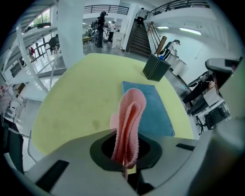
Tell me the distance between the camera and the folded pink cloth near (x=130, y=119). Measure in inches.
3.7
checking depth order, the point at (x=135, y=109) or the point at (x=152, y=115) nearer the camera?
point at (x=135, y=109)
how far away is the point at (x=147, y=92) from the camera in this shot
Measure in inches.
8.1
